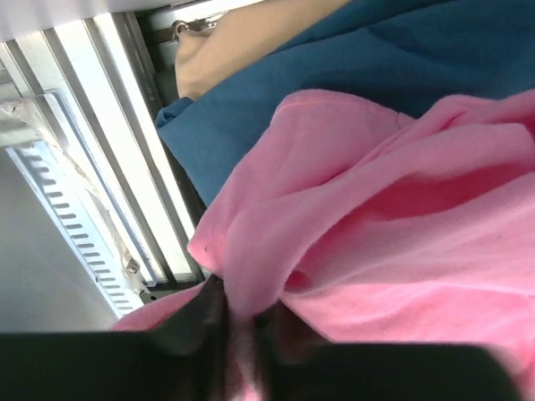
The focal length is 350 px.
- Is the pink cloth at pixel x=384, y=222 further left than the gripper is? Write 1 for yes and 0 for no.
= 0
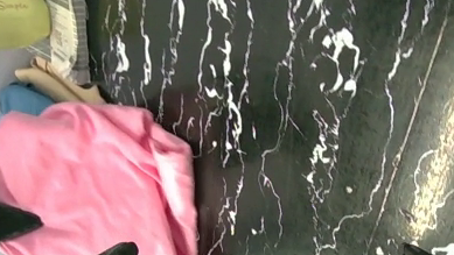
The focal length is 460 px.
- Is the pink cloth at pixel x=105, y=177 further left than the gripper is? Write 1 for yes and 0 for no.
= 1
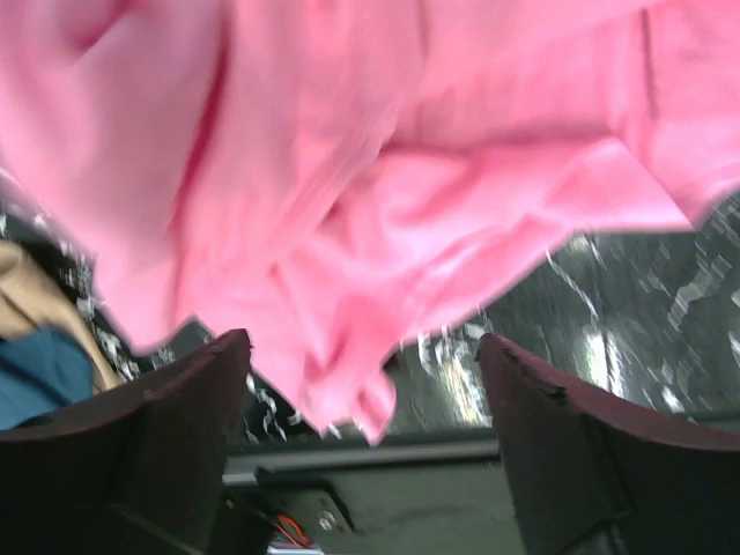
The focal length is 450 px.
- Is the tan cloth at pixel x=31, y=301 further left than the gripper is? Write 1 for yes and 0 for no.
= 1
